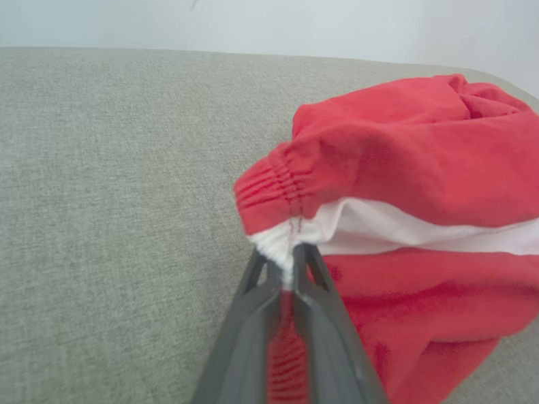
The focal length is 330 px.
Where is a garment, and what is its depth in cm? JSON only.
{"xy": [452, 210], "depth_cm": 12.1}
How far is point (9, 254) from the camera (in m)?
0.13
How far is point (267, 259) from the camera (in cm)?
9.3
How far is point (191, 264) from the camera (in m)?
0.14
